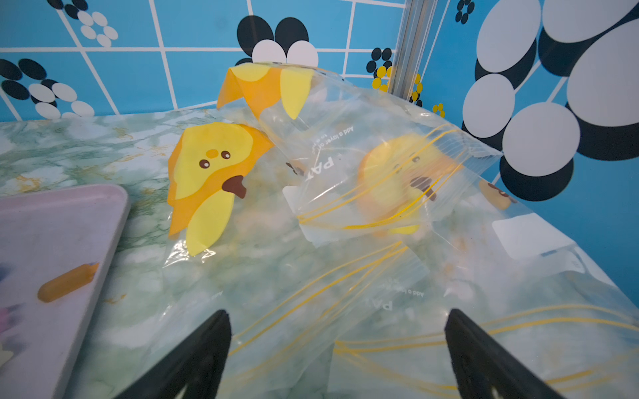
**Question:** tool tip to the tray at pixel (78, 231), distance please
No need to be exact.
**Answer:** 233 mm

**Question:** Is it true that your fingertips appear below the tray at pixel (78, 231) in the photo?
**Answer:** yes

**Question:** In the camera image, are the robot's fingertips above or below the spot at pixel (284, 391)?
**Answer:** above

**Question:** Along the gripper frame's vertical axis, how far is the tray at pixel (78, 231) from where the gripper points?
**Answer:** down: 21 mm

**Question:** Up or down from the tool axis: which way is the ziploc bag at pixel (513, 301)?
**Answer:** down

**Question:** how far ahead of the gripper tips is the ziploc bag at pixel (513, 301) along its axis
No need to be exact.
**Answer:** 68 mm

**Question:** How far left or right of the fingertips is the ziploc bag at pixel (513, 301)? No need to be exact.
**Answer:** right: 150 mm

